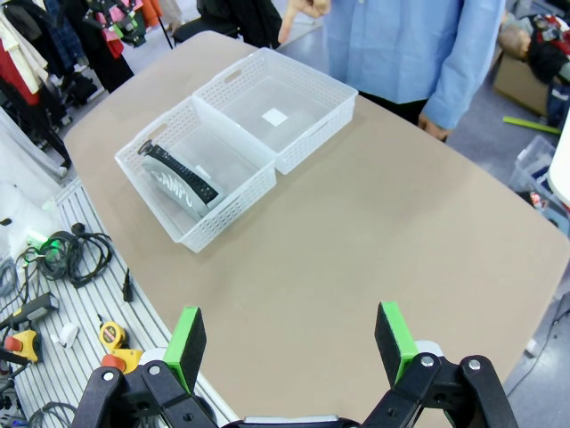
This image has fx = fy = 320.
> what is distance of the spot at pixel (42, 201) to the camera
Measure in inches. No need to be exact. Say it as you would aloud.
Sixty-four inches.
> Distance between the spot at pixel (242, 310) and the spot at pixel (42, 201) please
Measure in inches. No need to be exact. Say it as you would aloud.
Seventy-four inches.
> camera to the spot at pixel (237, 357) distance pls
Measure in inches. No need to be exact. Say it as you would aloud.
Eighteen inches.
> depth from camera for the spot at pixel (220, 127)
Measure in inches. No need to be exact. Say it as you would aloud.
Twenty-five inches.
> dist the spot at pixel (220, 361) to the spot at pixel (341, 159), in inches? No need to be exact. Say it as you would aloud.
Sixteen inches.
